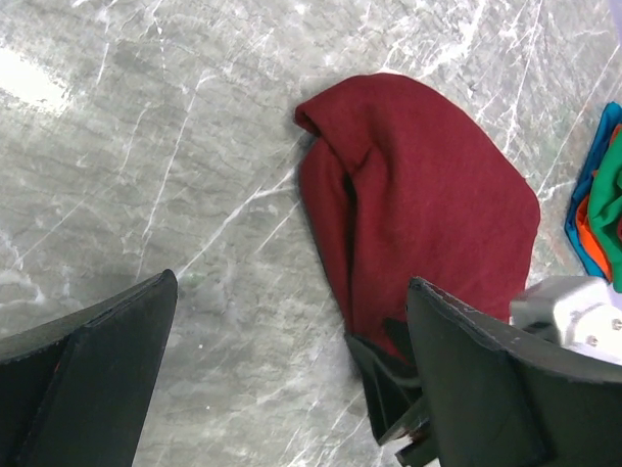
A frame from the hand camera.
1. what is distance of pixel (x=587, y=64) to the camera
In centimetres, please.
approximately 53.6cm
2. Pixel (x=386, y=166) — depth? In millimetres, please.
approximately 252mm
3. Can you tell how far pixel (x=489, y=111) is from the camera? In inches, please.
approximately 16.1in
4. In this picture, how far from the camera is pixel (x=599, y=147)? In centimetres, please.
approximately 58.5cm
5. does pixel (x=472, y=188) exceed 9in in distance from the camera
yes
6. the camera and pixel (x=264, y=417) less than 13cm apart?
no
